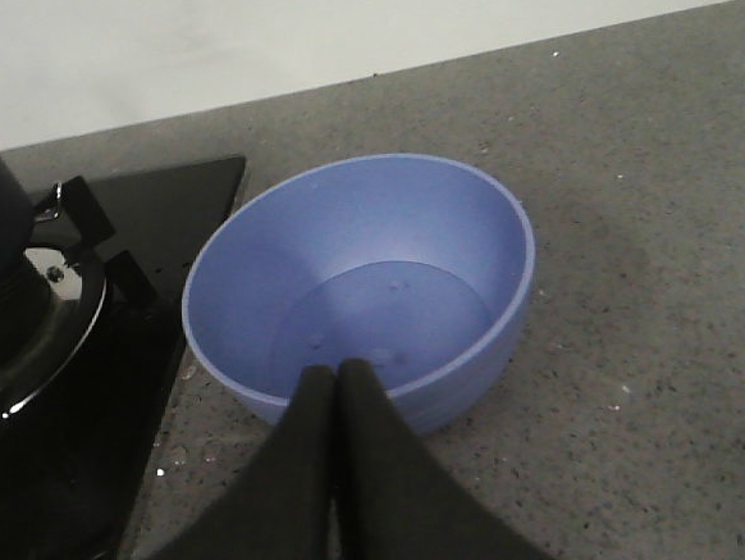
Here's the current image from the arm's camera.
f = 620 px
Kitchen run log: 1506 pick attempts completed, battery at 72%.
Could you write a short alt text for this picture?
An empty blue bowl sits on a speckled countertop beside a black stovetop, with a dark gripper in the foreground.

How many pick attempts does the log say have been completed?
The log says 1506 pick attempts have been completed.

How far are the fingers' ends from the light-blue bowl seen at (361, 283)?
About 22 centimetres

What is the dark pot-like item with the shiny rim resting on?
The flat black surface at the left

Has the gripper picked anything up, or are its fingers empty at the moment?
The dark fingers look closed together and don't appear to be holding anything.

